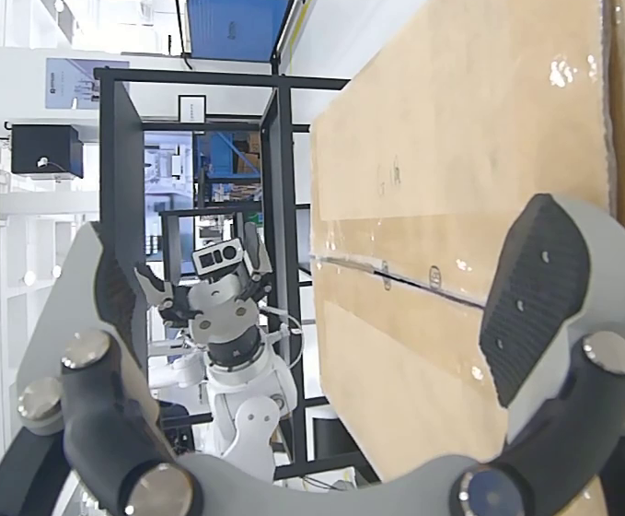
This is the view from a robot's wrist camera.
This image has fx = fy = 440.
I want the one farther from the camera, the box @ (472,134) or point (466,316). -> I think point (466,316).
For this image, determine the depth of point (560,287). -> Its depth is about 83 millimeters.
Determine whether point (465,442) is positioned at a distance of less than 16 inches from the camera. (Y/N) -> Y
